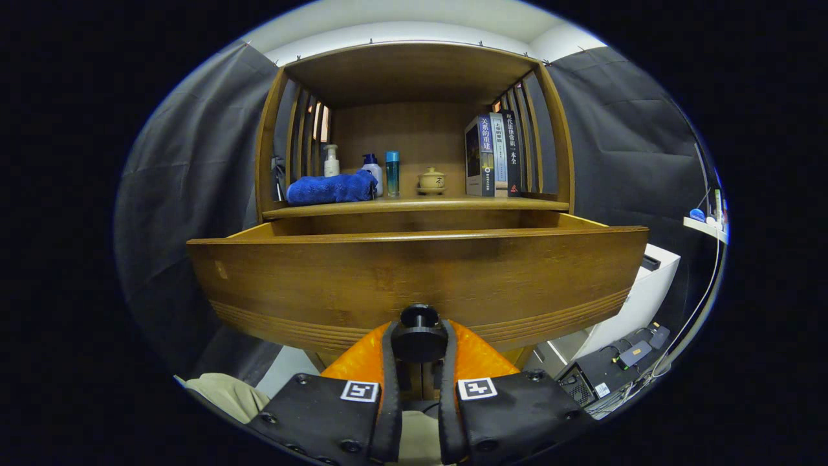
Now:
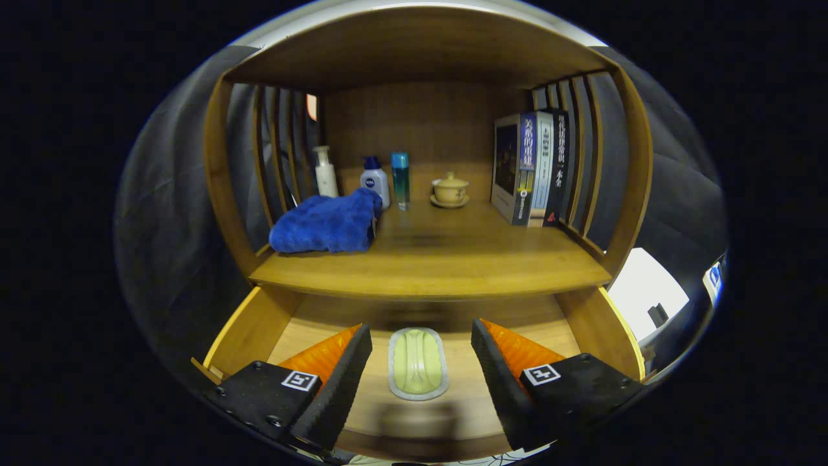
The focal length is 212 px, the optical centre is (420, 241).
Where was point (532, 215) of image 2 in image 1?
[497, 186]
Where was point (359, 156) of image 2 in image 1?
[360, 156]
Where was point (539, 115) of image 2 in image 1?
[492, 114]
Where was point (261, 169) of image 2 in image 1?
[291, 143]
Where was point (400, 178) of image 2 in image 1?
[392, 171]
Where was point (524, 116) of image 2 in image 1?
[481, 116]
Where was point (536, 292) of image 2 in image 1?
[503, 206]
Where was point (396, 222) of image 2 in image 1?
[388, 197]
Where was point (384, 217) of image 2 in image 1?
[378, 197]
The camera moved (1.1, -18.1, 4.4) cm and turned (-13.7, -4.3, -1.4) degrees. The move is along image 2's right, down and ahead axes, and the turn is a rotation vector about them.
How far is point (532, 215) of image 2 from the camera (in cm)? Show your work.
Match in image 1: (497, 186)
Lens distortion: too large to triangulate
Estimated depth ≈ 33.3 cm
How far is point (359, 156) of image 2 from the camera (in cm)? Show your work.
Match in image 1: (360, 156)
Lens distortion: too large to triangulate
Estimated depth ≈ 44.2 cm
